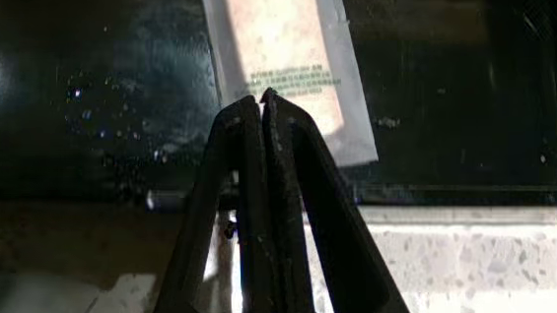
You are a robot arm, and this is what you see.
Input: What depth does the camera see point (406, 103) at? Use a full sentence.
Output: Measured from the camera, point (406, 103) is 0.180 m away.
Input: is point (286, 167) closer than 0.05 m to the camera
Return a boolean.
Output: False
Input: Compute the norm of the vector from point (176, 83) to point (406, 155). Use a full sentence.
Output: distance from point (176, 83) to point (406, 155) is roughly 0.065 m
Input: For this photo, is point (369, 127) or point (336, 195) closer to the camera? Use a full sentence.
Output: Between point (369, 127) and point (336, 195), the one that comes first in depth is point (336, 195).
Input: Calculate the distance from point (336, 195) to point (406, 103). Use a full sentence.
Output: From point (336, 195) to point (406, 103) it is 0.081 m.
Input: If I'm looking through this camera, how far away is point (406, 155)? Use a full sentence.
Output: The distance between the lens and point (406, 155) is 0.176 m.
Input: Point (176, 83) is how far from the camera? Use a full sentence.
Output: From where the picture was taken, point (176, 83) is about 0.174 m away.
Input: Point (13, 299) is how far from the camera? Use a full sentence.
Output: The z-distance from the camera to point (13, 299) is 0.156 m.
